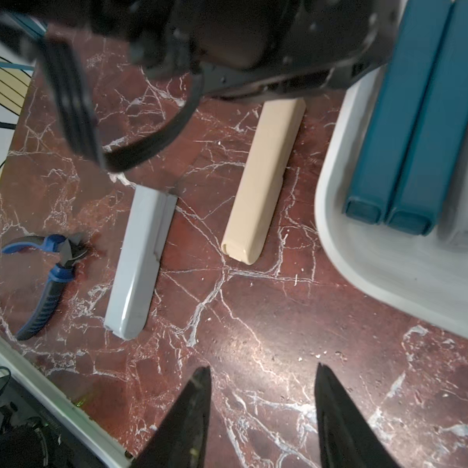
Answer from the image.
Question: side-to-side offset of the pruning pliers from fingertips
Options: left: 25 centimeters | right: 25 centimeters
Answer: left: 25 centimeters

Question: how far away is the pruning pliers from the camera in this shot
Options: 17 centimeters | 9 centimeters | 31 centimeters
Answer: 31 centimeters

